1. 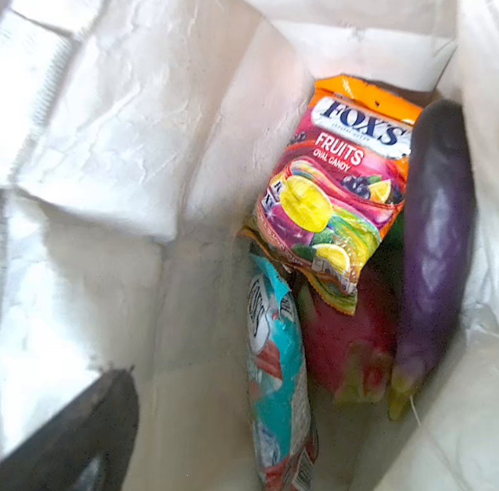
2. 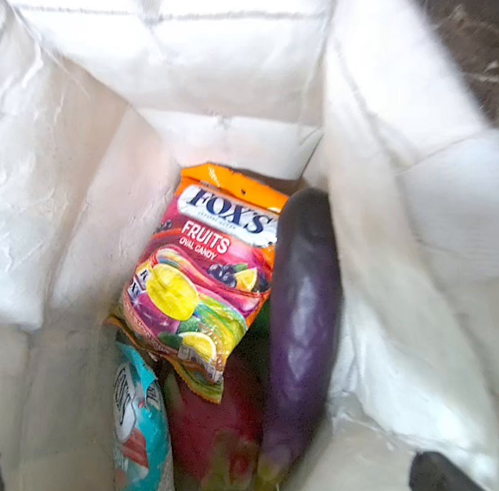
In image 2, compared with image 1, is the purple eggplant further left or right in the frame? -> left
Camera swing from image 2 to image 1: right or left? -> left
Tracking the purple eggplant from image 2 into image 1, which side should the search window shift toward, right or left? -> right
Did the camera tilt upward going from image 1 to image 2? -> yes
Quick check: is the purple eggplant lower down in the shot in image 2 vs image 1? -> yes
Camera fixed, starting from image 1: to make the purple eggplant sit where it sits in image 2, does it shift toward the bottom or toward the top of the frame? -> toward the bottom
